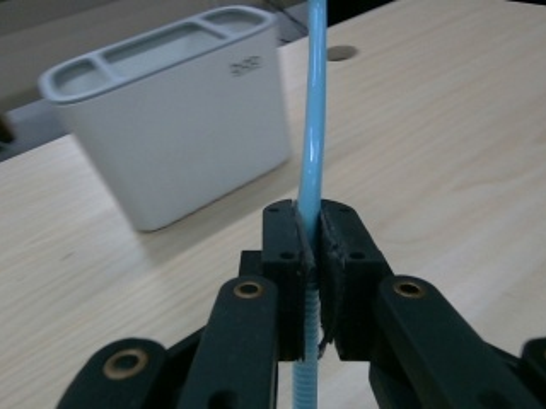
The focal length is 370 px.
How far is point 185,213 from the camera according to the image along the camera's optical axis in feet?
0.924

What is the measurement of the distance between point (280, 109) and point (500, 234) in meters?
0.169

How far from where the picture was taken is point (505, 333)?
0.603ft

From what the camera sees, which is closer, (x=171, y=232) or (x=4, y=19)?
(x=171, y=232)

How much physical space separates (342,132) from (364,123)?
0.079 feet

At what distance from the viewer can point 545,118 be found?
1.003 ft

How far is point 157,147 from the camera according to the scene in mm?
238

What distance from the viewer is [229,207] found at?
0.943 feet

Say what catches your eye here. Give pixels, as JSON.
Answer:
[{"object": "light-blue toothbrush", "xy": [311, 109]}]

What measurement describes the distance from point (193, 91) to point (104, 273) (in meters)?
0.140

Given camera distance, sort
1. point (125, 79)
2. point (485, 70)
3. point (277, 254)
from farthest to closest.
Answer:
1. point (485, 70)
2. point (125, 79)
3. point (277, 254)

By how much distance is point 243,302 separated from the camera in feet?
0.221

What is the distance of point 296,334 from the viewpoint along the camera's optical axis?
0.264 ft

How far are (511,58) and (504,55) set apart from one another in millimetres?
11

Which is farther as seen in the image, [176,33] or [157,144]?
[176,33]

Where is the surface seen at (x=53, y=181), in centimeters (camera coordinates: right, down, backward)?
(-21.3, -2.2, -36.0)

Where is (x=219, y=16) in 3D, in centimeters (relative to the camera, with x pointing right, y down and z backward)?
(-4.1, -14.4, -28.2)

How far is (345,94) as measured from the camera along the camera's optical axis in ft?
1.264
